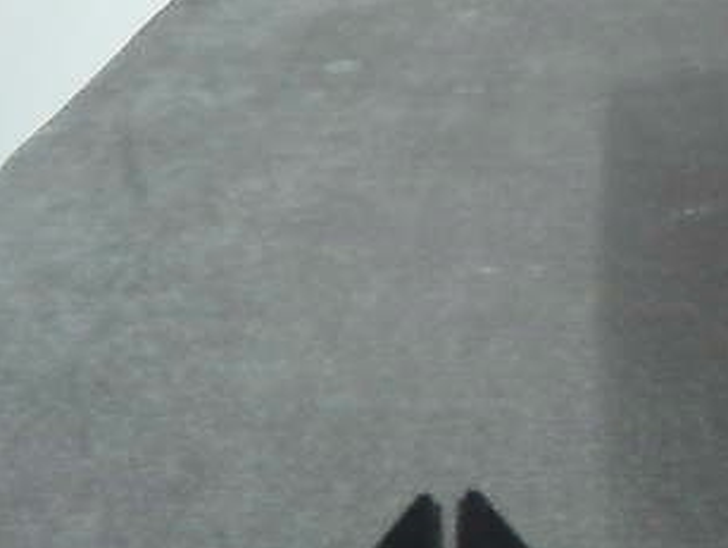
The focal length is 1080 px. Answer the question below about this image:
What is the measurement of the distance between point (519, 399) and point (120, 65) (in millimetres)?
371

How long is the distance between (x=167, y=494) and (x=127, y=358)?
6.9cm

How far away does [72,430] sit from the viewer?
333mm

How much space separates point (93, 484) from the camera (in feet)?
1.025

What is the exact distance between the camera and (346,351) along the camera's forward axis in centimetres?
34.8

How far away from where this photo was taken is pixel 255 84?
1.789 feet

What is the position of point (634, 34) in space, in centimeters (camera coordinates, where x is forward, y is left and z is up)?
(53.9, -13.7, 12.2)

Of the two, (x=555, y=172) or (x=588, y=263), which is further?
(x=555, y=172)

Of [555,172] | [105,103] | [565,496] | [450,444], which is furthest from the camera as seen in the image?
[105,103]

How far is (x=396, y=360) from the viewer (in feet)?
1.115

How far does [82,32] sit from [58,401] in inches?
19.76

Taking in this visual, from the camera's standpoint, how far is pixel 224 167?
0.469 m

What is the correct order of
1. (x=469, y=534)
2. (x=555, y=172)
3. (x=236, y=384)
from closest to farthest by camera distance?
1. (x=469, y=534)
2. (x=236, y=384)
3. (x=555, y=172)

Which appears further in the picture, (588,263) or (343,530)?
(588,263)

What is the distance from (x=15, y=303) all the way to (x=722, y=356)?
245 millimetres

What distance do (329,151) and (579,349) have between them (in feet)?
0.582

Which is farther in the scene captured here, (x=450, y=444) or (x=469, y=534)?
(x=450, y=444)

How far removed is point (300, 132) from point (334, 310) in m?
0.146

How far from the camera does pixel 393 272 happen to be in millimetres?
382

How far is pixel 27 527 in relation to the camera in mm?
301

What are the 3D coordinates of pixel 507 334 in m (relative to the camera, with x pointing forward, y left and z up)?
(0.344, -0.046, -0.020)

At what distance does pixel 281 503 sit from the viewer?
29.5cm

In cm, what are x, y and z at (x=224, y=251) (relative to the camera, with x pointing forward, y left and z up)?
(41.0, 5.2, 0.9)
